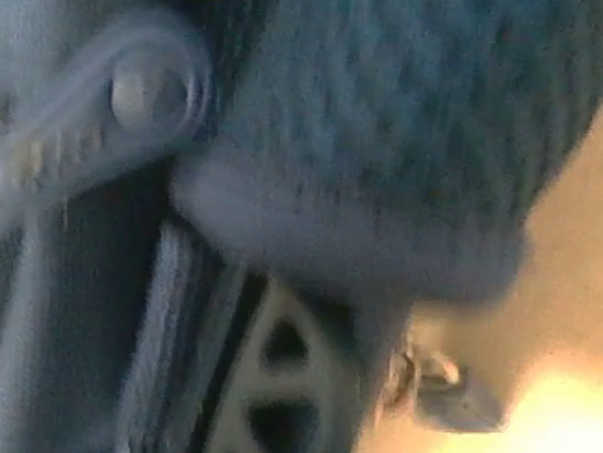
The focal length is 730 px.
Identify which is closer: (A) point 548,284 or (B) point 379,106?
(B) point 379,106

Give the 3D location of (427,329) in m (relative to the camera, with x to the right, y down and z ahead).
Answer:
(0.022, 0.018, 0.132)

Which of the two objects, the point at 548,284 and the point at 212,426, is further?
the point at 548,284

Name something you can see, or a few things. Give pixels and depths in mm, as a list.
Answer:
- dark plastic buckle (258, 411): 84 mm
- quilted padded strap (435, 41): 78 mm

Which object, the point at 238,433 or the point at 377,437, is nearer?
the point at 238,433

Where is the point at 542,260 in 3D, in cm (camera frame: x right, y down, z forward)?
(3.7, 0.6, 12.2)

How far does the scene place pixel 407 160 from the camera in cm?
8.0

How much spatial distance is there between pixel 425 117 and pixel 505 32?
0.011 meters

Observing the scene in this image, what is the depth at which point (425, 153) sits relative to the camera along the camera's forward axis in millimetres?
80

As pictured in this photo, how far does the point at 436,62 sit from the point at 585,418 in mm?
68

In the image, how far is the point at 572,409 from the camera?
0.391ft

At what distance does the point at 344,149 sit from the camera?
0.264 ft

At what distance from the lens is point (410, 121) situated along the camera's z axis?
79 millimetres

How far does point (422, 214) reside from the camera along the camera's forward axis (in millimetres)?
81

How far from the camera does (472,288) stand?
3.29 inches

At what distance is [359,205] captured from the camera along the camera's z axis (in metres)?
0.080

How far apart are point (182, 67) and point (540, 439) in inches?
3.22

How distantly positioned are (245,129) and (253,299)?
20 mm
